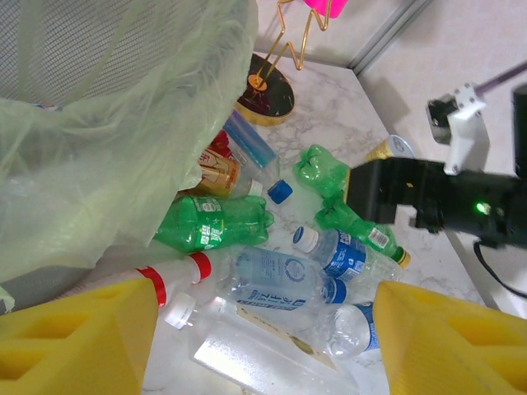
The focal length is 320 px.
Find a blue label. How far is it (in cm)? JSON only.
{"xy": [348, 261], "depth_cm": 40.7}
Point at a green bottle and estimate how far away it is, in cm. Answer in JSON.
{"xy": [198, 224], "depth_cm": 33.0}
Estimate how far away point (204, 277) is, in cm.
34.5
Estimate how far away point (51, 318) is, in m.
0.071
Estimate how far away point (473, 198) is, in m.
0.237
